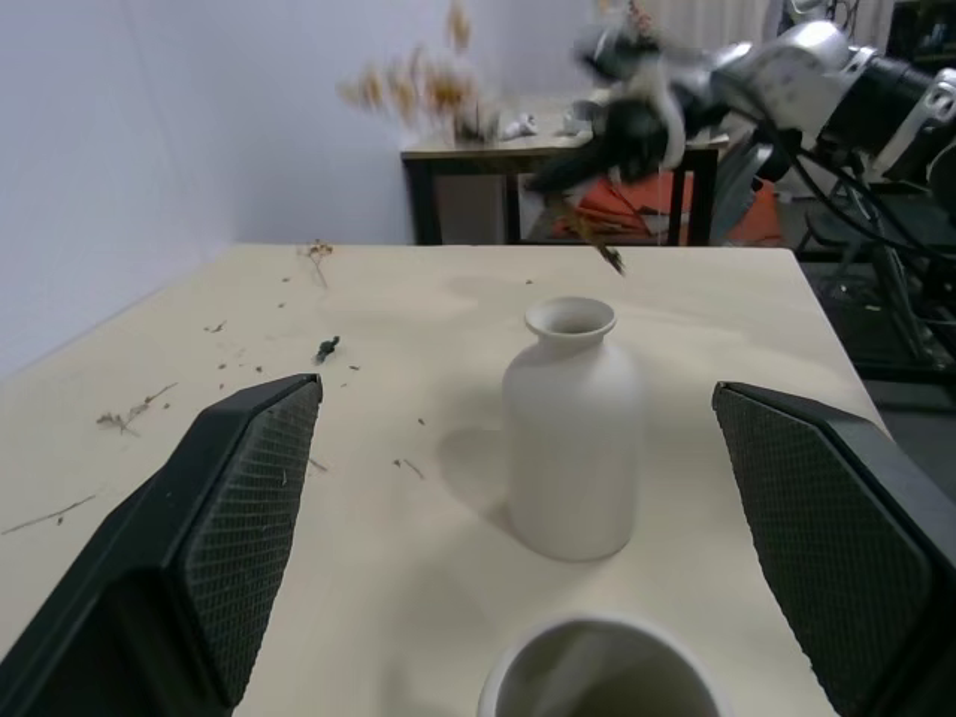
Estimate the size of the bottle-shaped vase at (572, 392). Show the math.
Physical size: about 14.2 cm
Edge pixels: (572, 296), (572, 560)
Size in the image = 560 - 296 = 264 px
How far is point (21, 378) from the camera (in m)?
0.580
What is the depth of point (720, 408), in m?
0.106
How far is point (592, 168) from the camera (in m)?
0.373
